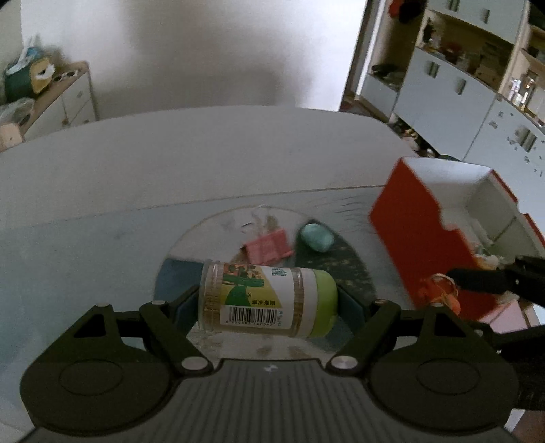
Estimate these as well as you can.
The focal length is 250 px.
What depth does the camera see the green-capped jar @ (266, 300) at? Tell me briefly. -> In this image, the depth of the green-capped jar @ (266, 300) is roughly 117 mm.
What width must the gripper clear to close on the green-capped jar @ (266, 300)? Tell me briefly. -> For the green-capped jar @ (266, 300), the width is 34 mm.
